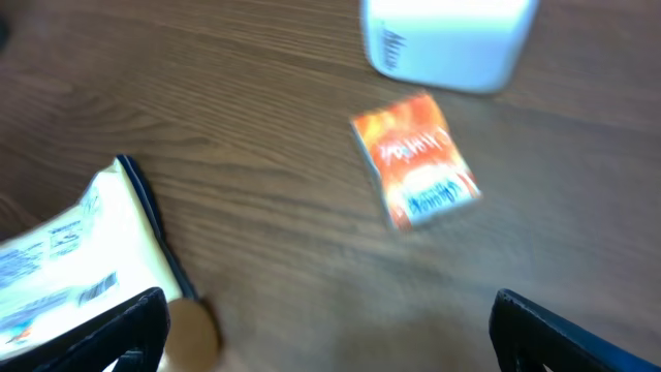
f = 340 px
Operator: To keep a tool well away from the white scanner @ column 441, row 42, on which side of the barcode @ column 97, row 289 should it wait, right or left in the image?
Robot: left
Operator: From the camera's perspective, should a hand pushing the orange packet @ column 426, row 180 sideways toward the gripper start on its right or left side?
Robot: right
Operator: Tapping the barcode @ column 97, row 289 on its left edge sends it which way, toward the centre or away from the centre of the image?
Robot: toward the centre
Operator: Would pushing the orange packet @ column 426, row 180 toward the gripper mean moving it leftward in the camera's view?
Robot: yes
